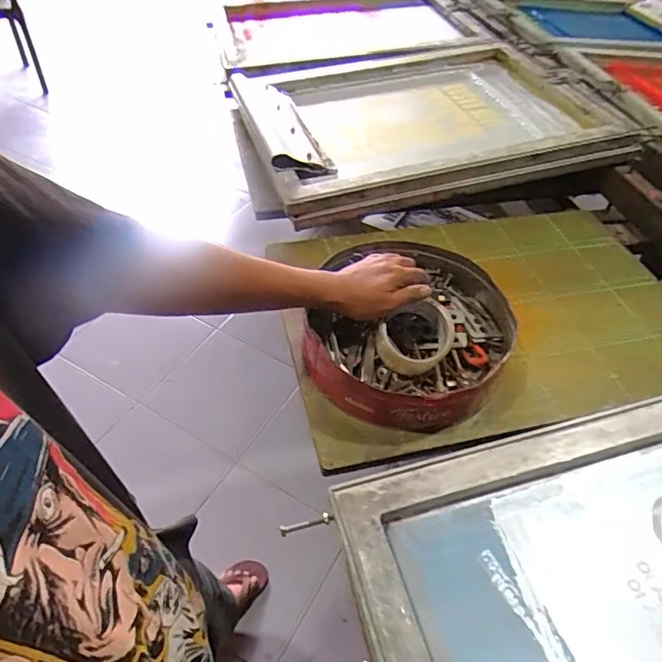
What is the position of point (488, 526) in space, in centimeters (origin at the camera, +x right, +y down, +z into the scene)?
(15.9, 19.8, 51.0)

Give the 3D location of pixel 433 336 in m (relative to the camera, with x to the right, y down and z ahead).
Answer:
(0.133, 0.008, 0.654)

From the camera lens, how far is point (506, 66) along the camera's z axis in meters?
1.112

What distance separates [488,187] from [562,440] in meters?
0.496

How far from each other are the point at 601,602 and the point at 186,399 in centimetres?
154.3

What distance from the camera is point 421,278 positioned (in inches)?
23.95

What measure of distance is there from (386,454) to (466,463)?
9.0 centimetres

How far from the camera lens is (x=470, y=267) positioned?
2.264 ft

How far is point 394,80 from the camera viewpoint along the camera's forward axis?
115.1 centimetres

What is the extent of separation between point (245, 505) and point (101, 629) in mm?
1190

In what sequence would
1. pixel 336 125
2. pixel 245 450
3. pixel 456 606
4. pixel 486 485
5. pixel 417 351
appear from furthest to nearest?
pixel 245 450
pixel 336 125
pixel 417 351
pixel 486 485
pixel 456 606

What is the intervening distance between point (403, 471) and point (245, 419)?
130.7cm

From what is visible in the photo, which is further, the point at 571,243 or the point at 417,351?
the point at 571,243

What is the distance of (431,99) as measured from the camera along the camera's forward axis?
1.057 m

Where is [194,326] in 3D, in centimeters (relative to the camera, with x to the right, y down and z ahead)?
(-50.6, -1.6, 186.7)

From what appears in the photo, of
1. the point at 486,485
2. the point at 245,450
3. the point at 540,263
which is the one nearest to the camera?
the point at 486,485

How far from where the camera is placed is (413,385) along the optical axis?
0.623 metres

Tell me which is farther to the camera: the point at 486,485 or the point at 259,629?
the point at 259,629

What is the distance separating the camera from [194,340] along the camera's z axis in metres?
1.874

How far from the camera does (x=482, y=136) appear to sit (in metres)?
0.908

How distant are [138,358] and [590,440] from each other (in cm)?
164.5

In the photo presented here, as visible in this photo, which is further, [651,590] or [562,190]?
[562,190]

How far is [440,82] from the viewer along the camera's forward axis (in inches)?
43.83
